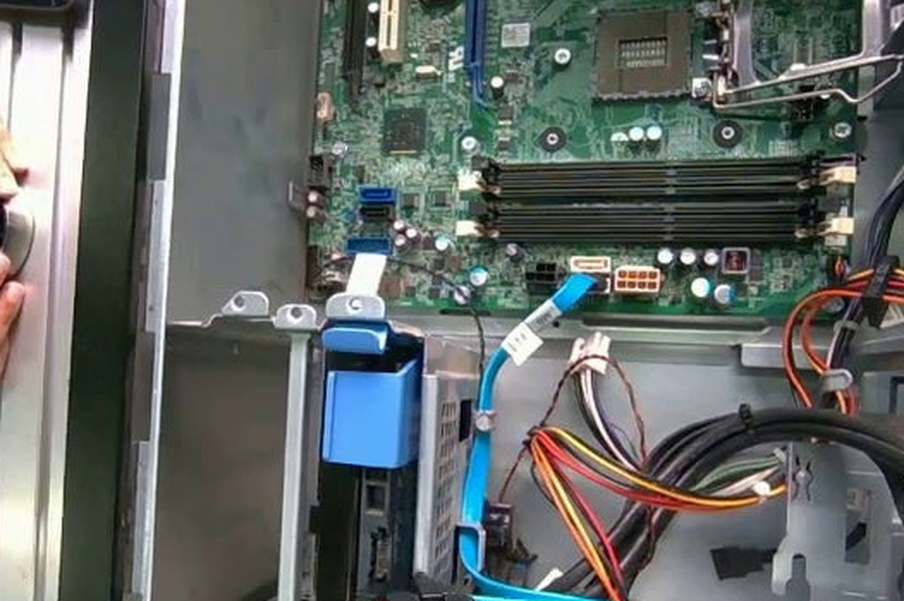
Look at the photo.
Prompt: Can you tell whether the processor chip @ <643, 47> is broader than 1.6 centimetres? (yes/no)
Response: yes

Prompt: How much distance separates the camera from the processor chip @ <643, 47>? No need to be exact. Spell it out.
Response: thirty centimetres

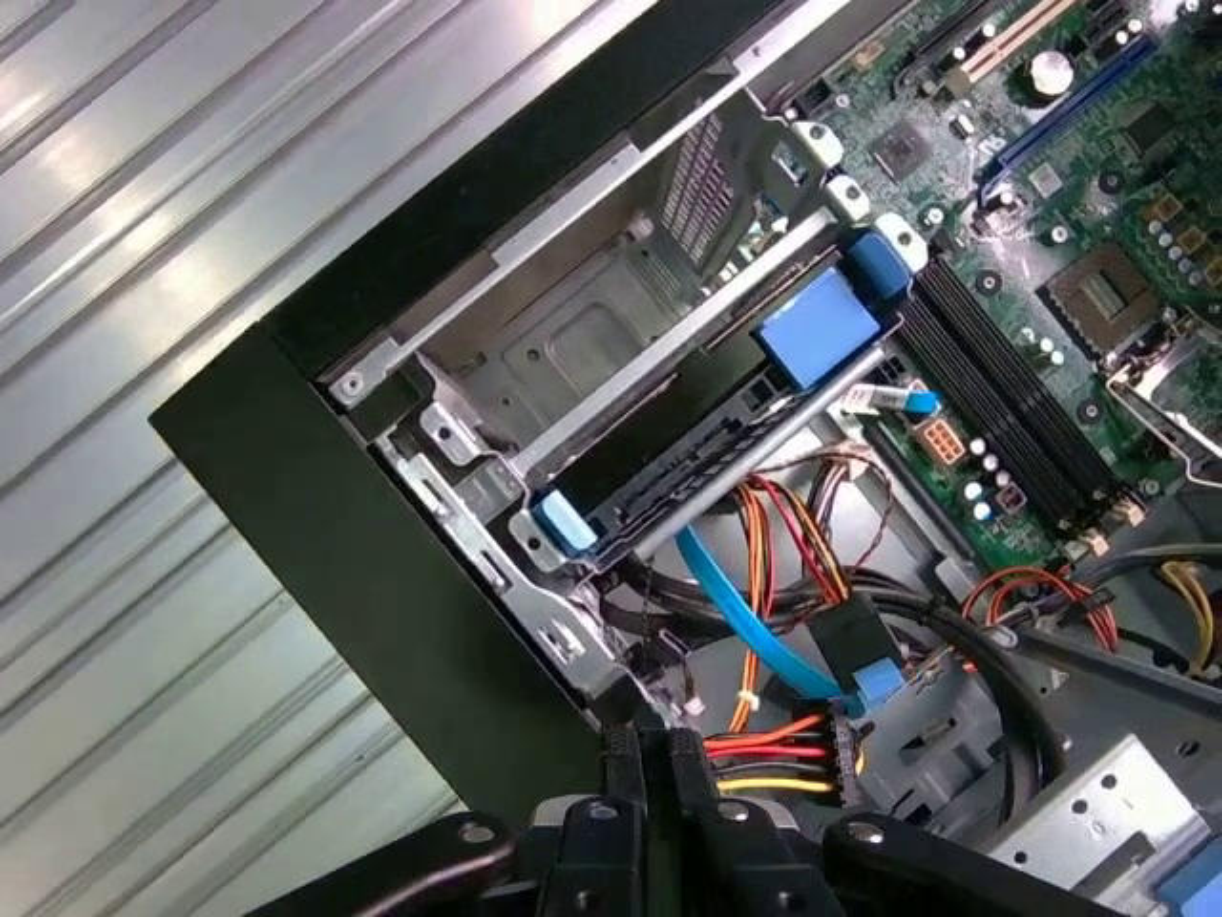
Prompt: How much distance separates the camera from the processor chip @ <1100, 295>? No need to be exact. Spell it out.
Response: thirty-four centimetres

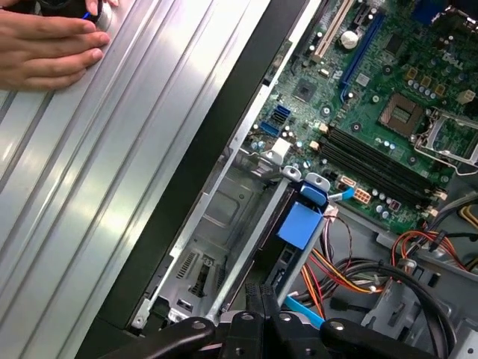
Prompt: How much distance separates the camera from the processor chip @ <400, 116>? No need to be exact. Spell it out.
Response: thirty-four centimetres

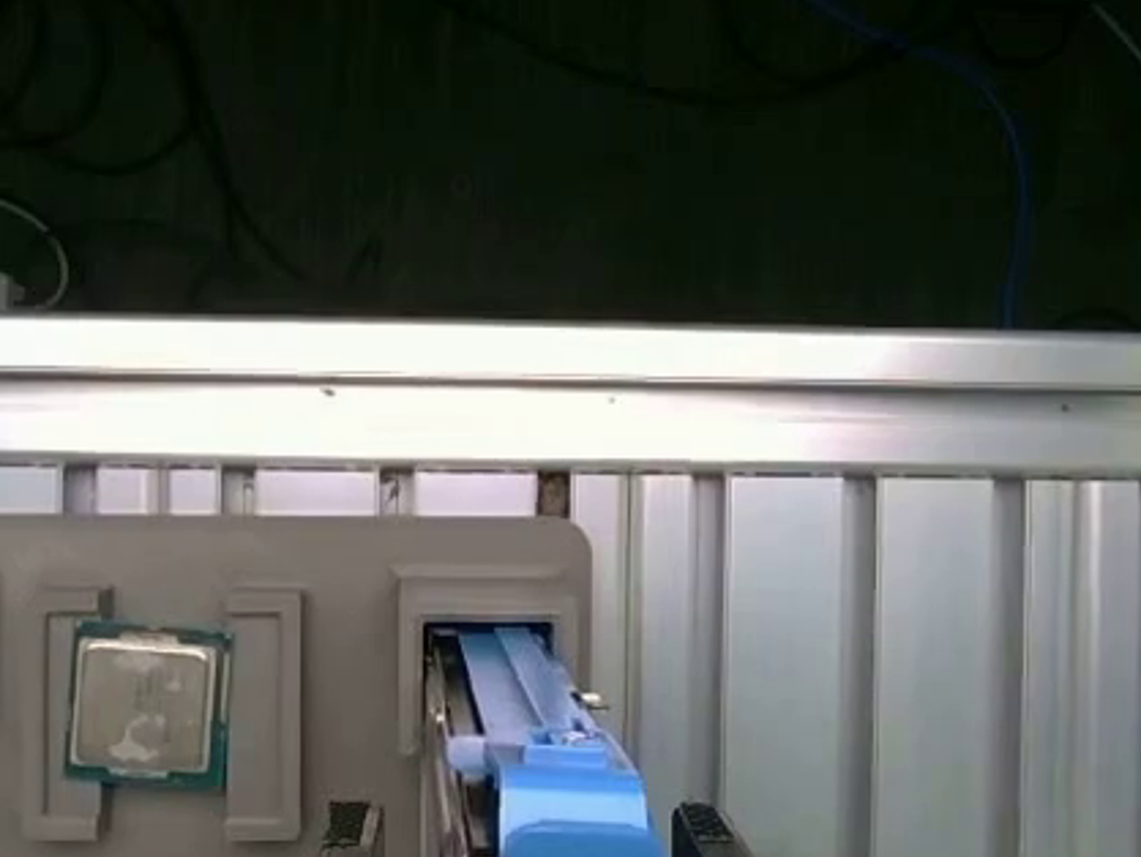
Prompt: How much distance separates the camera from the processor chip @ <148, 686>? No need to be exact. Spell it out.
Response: twenty-five centimetres

